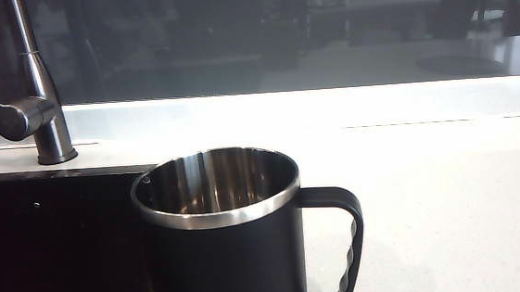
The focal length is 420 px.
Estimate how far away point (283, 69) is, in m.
0.604
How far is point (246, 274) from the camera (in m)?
0.195
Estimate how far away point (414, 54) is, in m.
0.597
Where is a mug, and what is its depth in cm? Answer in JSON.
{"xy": [216, 229], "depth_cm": 18.2}
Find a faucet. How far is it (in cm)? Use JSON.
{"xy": [34, 114], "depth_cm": 50.6}
